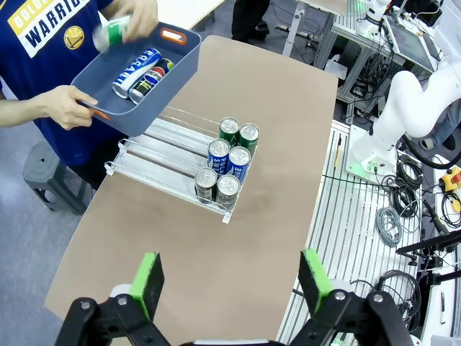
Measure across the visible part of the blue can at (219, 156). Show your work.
True span: about 4.6 cm
Opposite edges: (208, 155), (227, 158)
Span in the image = sqrt((227 - 208)^2 + (158 - 155)^2) = 19 px
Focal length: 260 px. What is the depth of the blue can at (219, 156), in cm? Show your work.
Depth = focal length * true span / span in the image = 260 * 4.6 / 19 = 62.9 cm
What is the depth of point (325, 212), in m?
0.864
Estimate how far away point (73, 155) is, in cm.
74.5
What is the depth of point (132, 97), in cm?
53.2
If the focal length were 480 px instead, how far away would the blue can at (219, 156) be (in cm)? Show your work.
Depth = focal length * true span / span in the image = 480 * 4.6 / 19 = 116.2 cm
